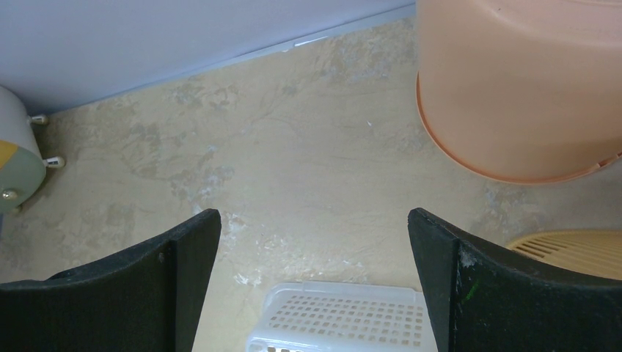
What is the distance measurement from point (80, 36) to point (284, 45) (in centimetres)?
31.0

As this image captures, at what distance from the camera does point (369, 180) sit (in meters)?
0.415

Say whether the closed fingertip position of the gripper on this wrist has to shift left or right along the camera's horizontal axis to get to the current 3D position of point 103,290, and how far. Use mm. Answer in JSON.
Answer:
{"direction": "left", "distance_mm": 43}

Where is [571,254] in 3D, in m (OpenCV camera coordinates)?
(0.213, 0.062, 0.260)

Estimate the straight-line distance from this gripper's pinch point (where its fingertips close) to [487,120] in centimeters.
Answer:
16.6

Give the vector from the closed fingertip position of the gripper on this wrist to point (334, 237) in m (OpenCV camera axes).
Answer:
(0.025, 0.059, 0.270)

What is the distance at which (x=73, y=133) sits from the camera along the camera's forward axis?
2.125ft

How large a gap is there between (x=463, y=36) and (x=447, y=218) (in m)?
0.245

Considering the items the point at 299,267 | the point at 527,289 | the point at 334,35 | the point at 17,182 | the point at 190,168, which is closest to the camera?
the point at 527,289

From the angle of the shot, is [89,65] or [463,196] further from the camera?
[89,65]

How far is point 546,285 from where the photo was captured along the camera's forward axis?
63 millimetres

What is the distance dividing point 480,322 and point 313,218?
351 mm

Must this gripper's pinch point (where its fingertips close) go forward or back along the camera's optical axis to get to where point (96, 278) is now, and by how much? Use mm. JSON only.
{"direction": "back", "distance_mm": 81}

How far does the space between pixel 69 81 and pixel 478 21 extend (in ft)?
2.303

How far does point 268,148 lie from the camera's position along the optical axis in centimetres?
47.6

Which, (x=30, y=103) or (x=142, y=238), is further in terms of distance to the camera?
(x=30, y=103)

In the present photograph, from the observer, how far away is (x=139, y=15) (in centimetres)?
44.0

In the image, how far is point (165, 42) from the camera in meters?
0.497

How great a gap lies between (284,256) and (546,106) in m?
0.348

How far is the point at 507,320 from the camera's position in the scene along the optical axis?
0.075m

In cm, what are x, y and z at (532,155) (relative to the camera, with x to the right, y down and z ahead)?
(18.0, -2.0, 26.2)

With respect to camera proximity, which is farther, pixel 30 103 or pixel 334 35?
pixel 30 103

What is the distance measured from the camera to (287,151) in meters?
0.465

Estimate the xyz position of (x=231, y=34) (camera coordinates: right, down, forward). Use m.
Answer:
(-0.133, -0.226, 0.489)

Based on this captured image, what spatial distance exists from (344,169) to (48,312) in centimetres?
38.8

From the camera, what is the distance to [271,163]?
47.1 centimetres

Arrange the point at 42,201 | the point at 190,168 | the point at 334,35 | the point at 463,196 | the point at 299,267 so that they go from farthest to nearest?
the point at 42,201 → the point at 190,168 → the point at 334,35 → the point at 299,267 → the point at 463,196
